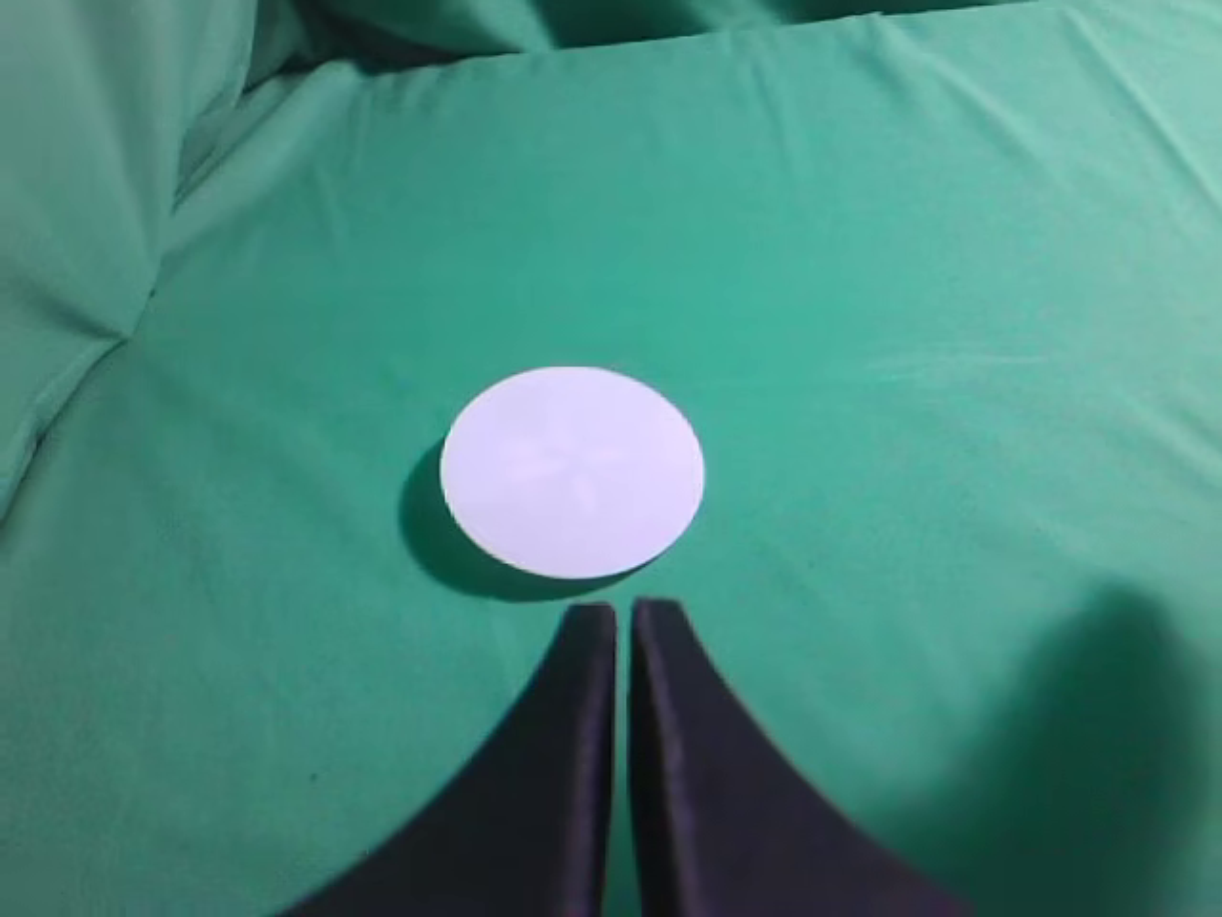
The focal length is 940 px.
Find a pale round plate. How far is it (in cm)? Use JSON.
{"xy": [571, 472], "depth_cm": 42.2}
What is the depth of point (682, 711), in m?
0.089
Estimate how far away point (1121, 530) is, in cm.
38.9
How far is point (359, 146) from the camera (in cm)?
63.2
